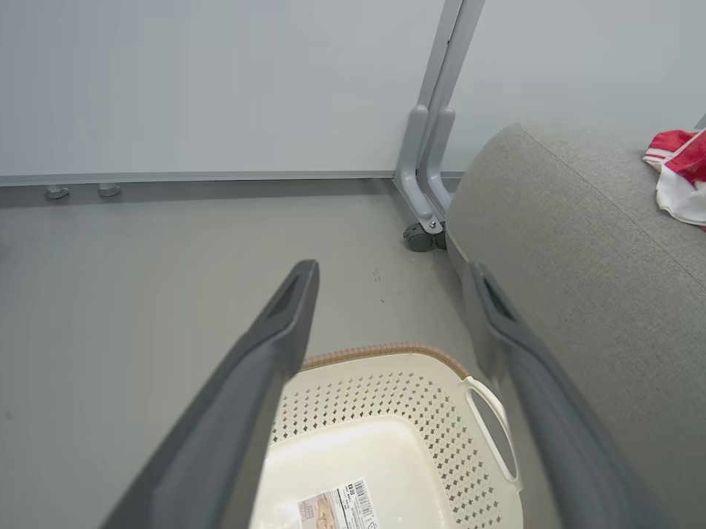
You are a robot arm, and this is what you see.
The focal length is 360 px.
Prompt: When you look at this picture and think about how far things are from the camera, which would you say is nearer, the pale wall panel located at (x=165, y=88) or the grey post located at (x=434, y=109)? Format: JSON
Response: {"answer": "pale wall panel"}

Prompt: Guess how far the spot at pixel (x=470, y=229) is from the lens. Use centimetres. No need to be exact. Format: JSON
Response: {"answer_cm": 57}

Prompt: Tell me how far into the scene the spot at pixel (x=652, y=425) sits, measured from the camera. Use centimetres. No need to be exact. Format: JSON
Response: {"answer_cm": 33}

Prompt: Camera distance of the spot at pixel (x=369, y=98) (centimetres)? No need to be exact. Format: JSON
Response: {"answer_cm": 68}

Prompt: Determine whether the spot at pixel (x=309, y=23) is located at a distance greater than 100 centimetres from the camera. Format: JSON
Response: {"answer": false}

